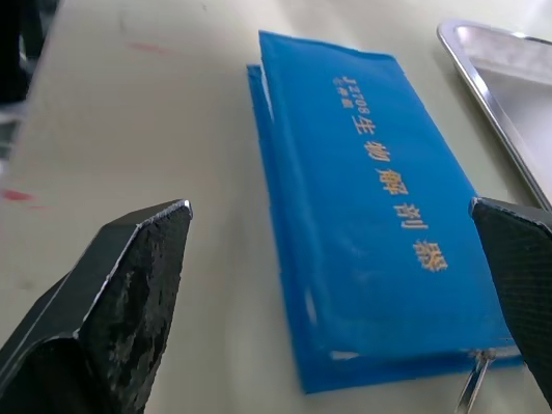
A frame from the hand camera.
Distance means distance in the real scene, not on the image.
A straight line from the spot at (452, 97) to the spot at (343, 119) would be 12.4 centimeters long.
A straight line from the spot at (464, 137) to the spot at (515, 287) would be 16.9 centimeters long.
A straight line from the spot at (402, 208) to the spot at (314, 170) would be 3.4 centimeters long.
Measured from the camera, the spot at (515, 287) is 8.0 centimeters away.
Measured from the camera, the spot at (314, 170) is 14.7 centimeters away.
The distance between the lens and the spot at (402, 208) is 14.3 centimeters.
